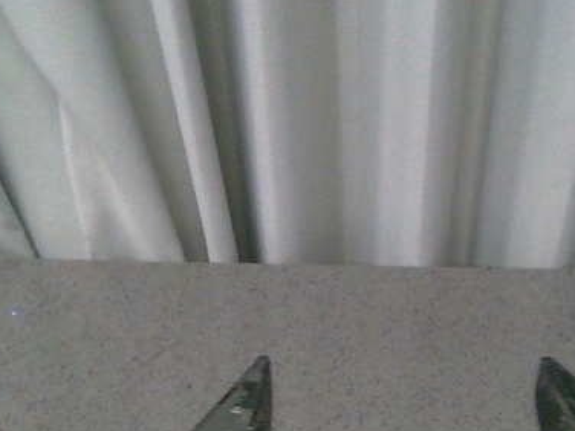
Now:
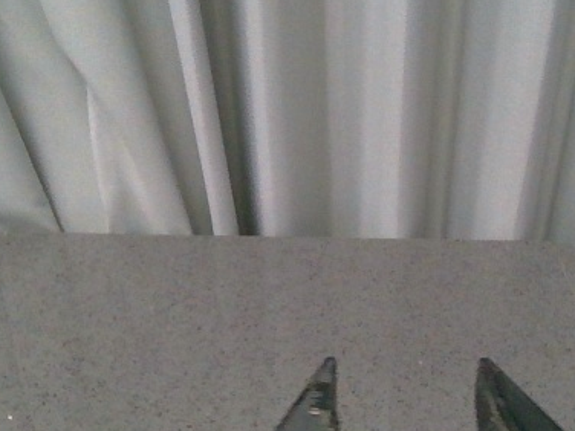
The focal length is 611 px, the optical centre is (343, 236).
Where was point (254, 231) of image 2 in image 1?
[255, 258]
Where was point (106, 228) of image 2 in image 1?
[86, 253]
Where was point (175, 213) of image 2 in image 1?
[164, 237]
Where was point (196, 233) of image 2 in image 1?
[189, 260]
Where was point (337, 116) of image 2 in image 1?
[350, 128]
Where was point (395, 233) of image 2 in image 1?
[417, 260]
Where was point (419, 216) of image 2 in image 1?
[444, 240]
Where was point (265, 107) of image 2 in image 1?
[266, 119]
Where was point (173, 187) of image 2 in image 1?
[162, 208]
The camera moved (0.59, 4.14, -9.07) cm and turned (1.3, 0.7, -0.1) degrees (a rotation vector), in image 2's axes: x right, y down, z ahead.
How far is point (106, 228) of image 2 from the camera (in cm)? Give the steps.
Same point in image 1: (86, 253)
Lens distortion: small
Corrected for the turn = (86, 253) rotated by (-1.3, -0.7, 0.1) degrees = (77, 267)
Disparity in y = 267 - 228 = 39 px
Pixels from centre = 267 - 236 = 31 px
Depth = (focal length * move down - pixels from centre * move ahead) / disparity = (611 * 4.14 - 31 * (-9.07)) / 39 = (2529.54 - (-281.17)) / 39 = 2810.71 / 39 = 72.1 cm
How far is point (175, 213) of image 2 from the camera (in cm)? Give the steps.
Same point in image 1: (164, 237)
Lens distortion: small
Corrected for the turn = (164, 237) rotated by (-1.3, -0.7, 0.1) degrees = (156, 251)
Disparity in y = 251 - 213 = 38 px
Pixels from centre = 251 - 236 = 15 px
Depth = (focal length * move down - pixels from centre * move ahead) / disparity = (611 * 4.14 - 15 * (-9.07)) / 38 = (2529.54 - (-136.05)) / 38 = 2665.59 / 38 = 70.1 cm
